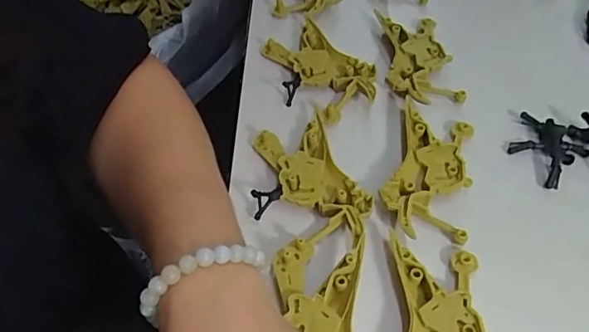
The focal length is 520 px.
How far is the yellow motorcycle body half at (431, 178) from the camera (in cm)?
31.8
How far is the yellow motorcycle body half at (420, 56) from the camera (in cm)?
38.2
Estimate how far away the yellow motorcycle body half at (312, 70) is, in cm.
37.7
